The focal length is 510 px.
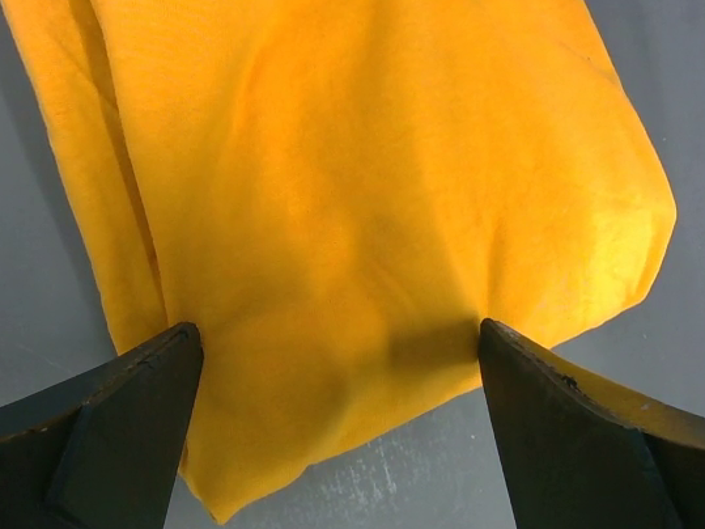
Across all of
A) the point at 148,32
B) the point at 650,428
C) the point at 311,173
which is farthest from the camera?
the point at 311,173

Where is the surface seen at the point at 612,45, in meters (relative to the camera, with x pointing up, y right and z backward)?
(0.099, 0.118, -0.234)

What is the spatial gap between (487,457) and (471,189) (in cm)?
10.7

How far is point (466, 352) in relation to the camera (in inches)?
5.91

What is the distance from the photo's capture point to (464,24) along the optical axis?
0.16 metres

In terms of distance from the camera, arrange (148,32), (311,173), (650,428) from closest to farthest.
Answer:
(650,428), (148,32), (311,173)

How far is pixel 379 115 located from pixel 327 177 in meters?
0.02

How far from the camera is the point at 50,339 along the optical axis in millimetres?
140

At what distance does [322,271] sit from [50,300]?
0.255ft

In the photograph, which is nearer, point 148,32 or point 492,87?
point 148,32

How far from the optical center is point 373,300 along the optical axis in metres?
0.14

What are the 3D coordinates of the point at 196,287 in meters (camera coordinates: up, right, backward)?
(-0.006, -0.043, -0.139)

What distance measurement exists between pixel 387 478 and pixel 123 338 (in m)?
0.10

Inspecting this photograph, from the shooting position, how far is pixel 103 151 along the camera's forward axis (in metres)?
0.13

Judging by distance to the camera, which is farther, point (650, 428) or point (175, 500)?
point (175, 500)

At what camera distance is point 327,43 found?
0.15 m

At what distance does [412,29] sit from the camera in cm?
15.7

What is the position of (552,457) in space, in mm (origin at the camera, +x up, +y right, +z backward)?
(-37, 38, -98)

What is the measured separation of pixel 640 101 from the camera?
0.785ft

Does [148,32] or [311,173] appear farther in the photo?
[311,173]

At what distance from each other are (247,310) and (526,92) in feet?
0.36

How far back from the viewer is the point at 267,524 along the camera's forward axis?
0.16 meters

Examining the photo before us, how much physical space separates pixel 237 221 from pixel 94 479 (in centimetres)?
7.5
